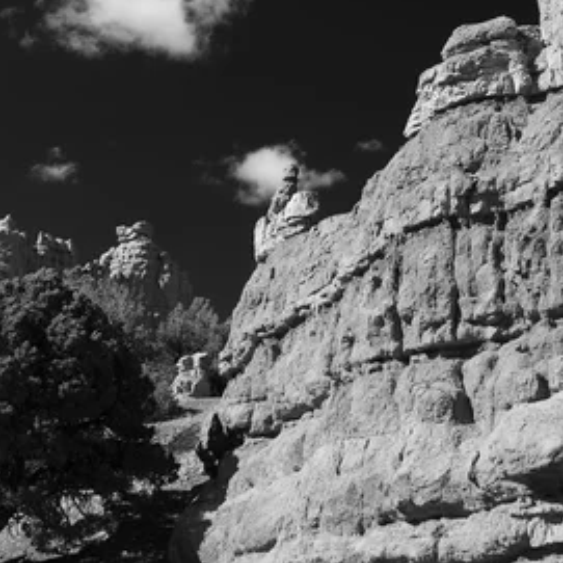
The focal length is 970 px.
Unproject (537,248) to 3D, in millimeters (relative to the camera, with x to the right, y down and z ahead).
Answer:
(4981, -627, 18982)

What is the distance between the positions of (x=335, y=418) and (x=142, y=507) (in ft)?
28.8

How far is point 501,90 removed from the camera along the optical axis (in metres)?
22.1

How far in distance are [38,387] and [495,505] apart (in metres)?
12.5

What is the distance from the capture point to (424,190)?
2124 cm

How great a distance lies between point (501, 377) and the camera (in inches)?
712

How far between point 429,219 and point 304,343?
465 cm

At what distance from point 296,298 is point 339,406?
469 cm

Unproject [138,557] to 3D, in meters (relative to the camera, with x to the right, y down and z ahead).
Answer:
(-3.64, 6.99, 23.96)

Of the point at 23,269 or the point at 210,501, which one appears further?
the point at 23,269

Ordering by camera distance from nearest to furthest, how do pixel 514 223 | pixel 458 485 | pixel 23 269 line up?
pixel 458 485
pixel 514 223
pixel 23 269

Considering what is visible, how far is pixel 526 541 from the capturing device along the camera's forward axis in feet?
49.7

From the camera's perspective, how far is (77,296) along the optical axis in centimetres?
2647

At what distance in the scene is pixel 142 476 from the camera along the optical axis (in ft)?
82.5

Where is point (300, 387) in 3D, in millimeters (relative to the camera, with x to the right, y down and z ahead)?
(436, 2481, 22475)

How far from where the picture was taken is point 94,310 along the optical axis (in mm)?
26392

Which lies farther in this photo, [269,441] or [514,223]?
[269,441]

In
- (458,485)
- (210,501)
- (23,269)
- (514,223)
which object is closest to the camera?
(458,485)

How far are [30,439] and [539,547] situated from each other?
1318 cm

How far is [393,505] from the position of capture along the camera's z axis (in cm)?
1736

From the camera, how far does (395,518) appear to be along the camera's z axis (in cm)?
1743

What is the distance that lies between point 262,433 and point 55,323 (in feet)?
20.2

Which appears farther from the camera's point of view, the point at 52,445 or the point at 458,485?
the point at 52,445
